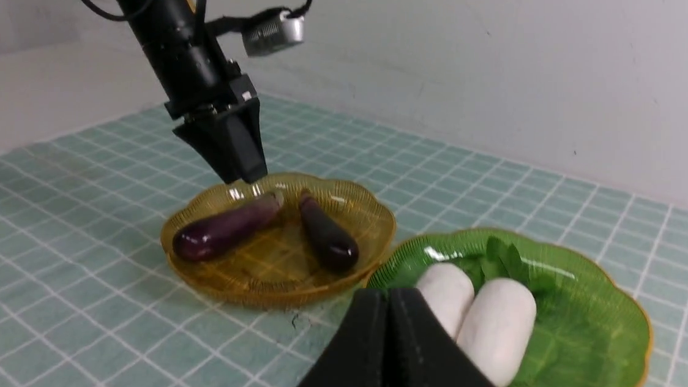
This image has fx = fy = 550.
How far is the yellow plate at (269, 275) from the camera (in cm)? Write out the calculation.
True size ≈ 25.8 cm
Edge pixels: (161, 240), (392, 240)
Size in pixels = 392 − 161 = 231 px
Depth = focal length × true size ÷ size in pixels = 550 × 25.8 ÷ 231 = 61.4 cm
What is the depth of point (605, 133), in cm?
81.9
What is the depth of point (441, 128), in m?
0.985
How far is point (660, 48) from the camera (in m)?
0.727
